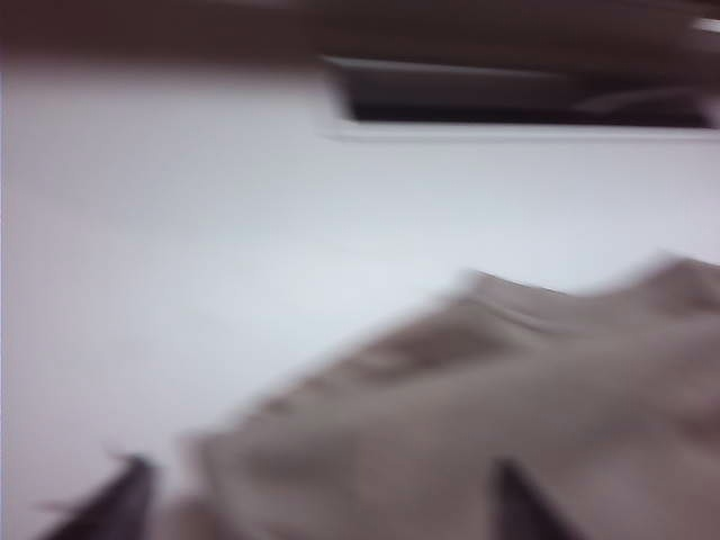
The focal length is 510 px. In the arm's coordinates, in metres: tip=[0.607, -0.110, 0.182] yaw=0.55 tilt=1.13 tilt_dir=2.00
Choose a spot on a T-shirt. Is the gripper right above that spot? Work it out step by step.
T-shirt: pixel (506, 417)
Going straight down, the gripper lands: below the image
Error right in the image ≈ 0.109 m
Error up in the image ≈ 0.062 m
Image right, in the arm's axes = (cos(yaw), sin(yaw)) = (cos(0.55), sin(0.55)) = (0.853, 0.523)
Image up, in the arm's axes = (-sin(yaw), cos(yaw)) = (-0.523, 0.853)
Move = error right × image right + error up × image up = 0.109 × (0.853, 0.523) + 0.062 × (-0.523, 0.853) = (0.061, 0.110) m
New position = tip + move = (0.607, -0.110) + (0.061, 0.110) = (0.668, 0.000) m
Length of the move = √(0.061² + 0.110²) = 0.126 m
Lined up (within 0.02 m)? 0.126 ≥ 0.02, so no
